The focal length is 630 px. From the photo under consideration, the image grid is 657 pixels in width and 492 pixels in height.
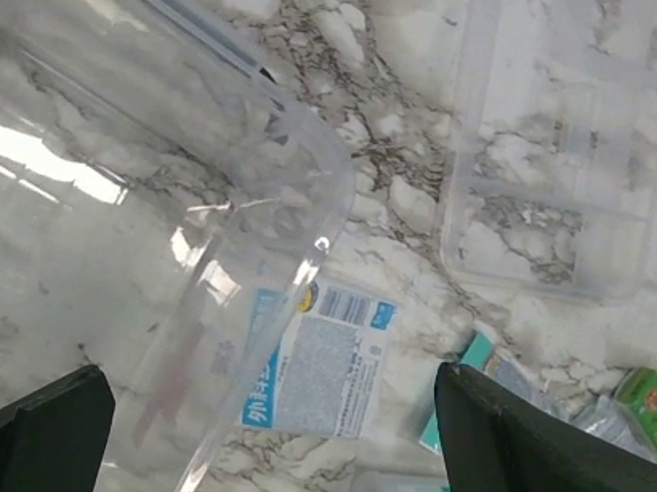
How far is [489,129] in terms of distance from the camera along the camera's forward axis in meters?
0.39

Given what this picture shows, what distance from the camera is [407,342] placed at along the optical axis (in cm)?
37.5

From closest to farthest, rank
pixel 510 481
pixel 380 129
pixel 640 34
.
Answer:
pixel 510 481, pixel 380 129, pixel 640 34

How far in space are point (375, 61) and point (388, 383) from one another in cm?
18.4

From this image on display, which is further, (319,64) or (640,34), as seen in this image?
(640,34)

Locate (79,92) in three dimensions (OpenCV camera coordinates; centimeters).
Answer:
(-11.7, -7.2, 29.6)

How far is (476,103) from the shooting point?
0.39 m

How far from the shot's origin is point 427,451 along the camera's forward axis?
1.258 feet

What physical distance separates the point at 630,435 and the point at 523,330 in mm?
115

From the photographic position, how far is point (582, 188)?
1.393ft

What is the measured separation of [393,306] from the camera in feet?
1.16

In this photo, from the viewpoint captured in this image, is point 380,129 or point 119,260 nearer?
point 119,260

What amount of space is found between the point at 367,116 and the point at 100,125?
144 millimetres

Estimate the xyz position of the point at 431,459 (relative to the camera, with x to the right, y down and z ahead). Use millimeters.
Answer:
(64, 133, 385)

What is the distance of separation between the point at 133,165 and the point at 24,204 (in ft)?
0.18

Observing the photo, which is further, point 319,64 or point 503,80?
point 503,80

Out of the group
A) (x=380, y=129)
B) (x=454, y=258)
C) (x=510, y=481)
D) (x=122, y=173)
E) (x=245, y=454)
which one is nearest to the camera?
(x=510, y=481)

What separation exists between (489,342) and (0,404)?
0.28m

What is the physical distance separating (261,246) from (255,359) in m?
0.10

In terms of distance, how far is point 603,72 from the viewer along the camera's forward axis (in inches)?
16.84

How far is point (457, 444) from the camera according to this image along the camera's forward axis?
0.428ft

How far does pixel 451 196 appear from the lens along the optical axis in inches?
15.08

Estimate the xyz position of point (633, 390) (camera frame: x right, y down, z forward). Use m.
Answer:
(0.210, 0.100, 0.433)
